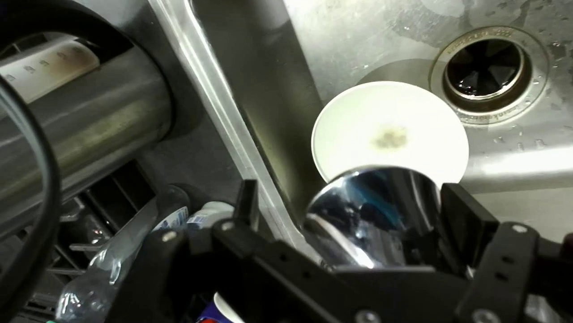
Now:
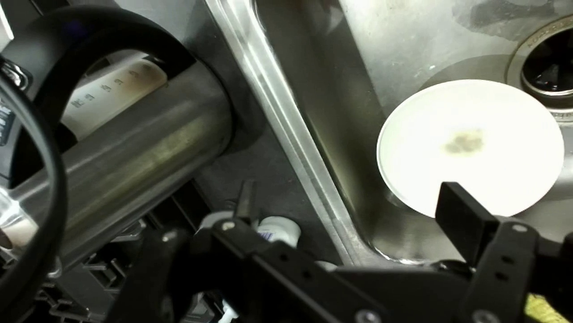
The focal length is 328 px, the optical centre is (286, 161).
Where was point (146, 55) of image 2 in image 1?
[76, 38]
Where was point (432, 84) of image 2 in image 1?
[363, 82]
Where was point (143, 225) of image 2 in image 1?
[82, 206]
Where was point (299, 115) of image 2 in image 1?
[234, 105]
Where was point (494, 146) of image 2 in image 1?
[416, 143]
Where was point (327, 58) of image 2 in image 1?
[269, 50]
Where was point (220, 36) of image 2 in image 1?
[156, 23]
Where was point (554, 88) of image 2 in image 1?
[473, 92]
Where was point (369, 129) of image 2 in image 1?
[308, 121]
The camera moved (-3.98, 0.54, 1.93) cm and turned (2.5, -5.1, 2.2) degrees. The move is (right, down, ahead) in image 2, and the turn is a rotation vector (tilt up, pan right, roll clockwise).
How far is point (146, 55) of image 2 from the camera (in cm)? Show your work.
In image 1: (76, 38)
Lens distortion: small
Corrected for the turn = (76, 38) rotated by (-2.5, 5.1, -2.2) degrees = (114, 67)
Disparity in x = 114 - 146 = -32 px
Pixels from centre = 114 - 286 = -172 px
Depth = (focal length × move right - pixels from centre × move ahead) / disparity = (328 × (-3.98) - (-172) × 1.93) / (-32) = (-1305.44 - (-331.96)) / (-32) = -973.48 / (-32) = 30.4 cm
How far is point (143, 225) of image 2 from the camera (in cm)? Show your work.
In image 1: (82, 206)
Lens distortion: small
Corrected for the turn = (82, 206) rotated by (-2.5, 5.1, -2.2) degrees = (121, 225)
Disparity in x = 121 - 143 = -22 px
Pixels from centre = 121 - 286 = -165 px
Depth = (focal length × move right - pixels from centre × move ahead) / disparity = (328 × (-3.98) - (-165) × 1.93) / (-22) = (-1305.44 - (-318.45)) / (-22) = -986.99 / (-22) = 44.9 cm
